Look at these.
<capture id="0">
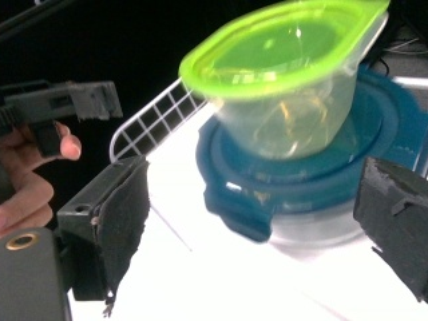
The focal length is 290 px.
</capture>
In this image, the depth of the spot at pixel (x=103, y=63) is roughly 110.2 centimetres.
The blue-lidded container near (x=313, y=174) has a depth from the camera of 16.0 centimetres.
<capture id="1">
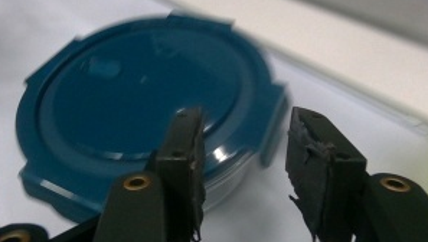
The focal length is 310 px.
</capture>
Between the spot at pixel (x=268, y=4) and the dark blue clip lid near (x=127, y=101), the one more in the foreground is the dark blue clip lid near (x=127, y=101).
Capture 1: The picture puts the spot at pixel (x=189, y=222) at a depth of 7.9 centimetres.
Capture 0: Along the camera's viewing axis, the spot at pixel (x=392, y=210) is 7.6 centimetres out.
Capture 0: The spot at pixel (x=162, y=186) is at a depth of 31.8 centimetres.
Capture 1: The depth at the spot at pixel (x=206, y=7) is 33.9 centimetres.
